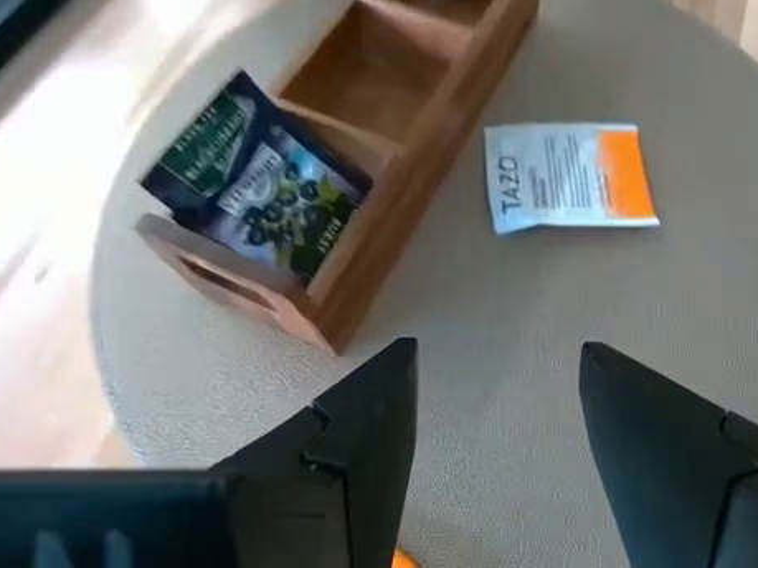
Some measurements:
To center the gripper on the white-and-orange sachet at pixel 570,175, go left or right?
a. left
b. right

b.

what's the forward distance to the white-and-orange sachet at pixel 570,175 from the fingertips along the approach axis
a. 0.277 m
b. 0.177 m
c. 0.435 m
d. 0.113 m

b.

